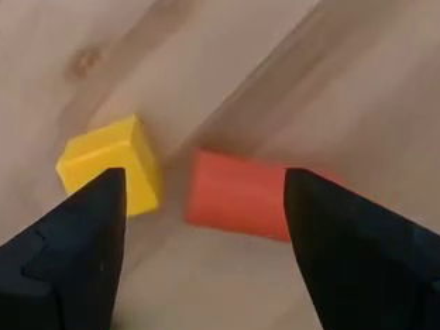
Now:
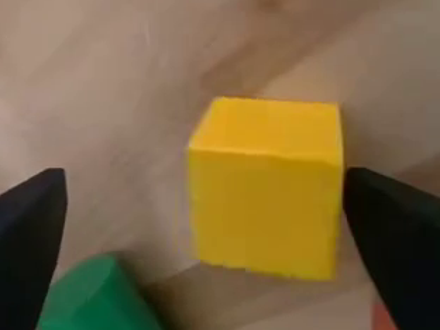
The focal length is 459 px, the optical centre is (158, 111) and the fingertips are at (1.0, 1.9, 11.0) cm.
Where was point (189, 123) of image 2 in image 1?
[55, 153]
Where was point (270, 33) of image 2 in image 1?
[85, 89]
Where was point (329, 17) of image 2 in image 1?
[113, 73]
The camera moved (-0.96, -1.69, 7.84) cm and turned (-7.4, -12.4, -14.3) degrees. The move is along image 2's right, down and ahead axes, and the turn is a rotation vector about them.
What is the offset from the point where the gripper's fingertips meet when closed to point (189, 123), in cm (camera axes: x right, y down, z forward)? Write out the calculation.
Same point in image 1: (55, 153)
Lens distortion: small
Without the rotation = (55, 153) rotated by (7.4, 12.4, 14.3) degrees = (156, 80)
Disparity in y = 80 − 123 = -43 px
Pixels from centre = 80 − 111 = -31 px
Depth = (focal length × move down − pixels from centre × move ahead) ÷ disparity = (459 × (-1.69) − (-31) × 7.84) ÷ (-43) = (-775.71 − (-243.04)) ÷ (-43) = -532.67 ÷ (-43) = 12.4 cm
Right of the camera = (x − centre x) × depth ÷ focal length = (189 − 158) × 12.4 ÷ 459 = 0.8 cm
Down from the camera = (y − centre y) × depth ÷ focal length = (123 − 111) × 12.4 ÷ 459 = 0.3 cm
Offset = (right, down, depth) − fingertips = (0.8, 0.3, 12.4) − (1.0, 1.9, 11.0) = (-0.2, -1.6, 1.4) cm
Between the fingers? no
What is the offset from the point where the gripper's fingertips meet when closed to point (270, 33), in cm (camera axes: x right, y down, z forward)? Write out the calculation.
Same point in image 1: (85, 89)
Lens distortion: small
Without the rotation = (85, 89) rotated by (7.4, 12.4, 14.3) degrees = (199, 25)
Disparity in x = 199 − 270 = -71 px
Pixels from centre = 199 − 158 = 41 px
Depth = (focal length × move right − pixels from centre × move ahead) ÷ disparity = (459 × (-0.96) − 41 × 7.84) ÷ (-71) = (-440.64 − 321.44) ÷ (-71) = -762.08 ÷ (-71) = 10.7 cm
Right of the camera = (x − centre x) × depth ÷ focal length = (270 − 158) × 10.7 ÷ 459 = 2.6 cm
Down from the camera = (y − centre y) × depth ÷ focal length = (33 − 111) × 10.7 ÷ 459 = -1.8 cm
Offset = (right, down, depth) − fingertips = (2.6, -1.8, 10.7) − (1.0, 1.9, 11.0) = (1.6, -3.7, -0.3) cm
Between the fingers? no
